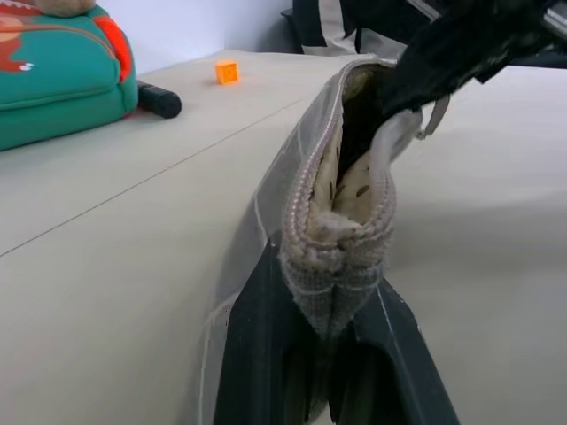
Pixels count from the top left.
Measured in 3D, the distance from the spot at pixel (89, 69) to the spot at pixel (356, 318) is 448 mm.
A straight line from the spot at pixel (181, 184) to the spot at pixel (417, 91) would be 222 mm long.
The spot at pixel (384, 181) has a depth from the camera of 73 mm.
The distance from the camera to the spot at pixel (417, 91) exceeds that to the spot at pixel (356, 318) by 85 mm.
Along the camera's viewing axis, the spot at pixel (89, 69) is 394 mm out.
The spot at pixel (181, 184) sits 309 mm from the camera.
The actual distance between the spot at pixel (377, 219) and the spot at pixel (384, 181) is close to 14 mm.
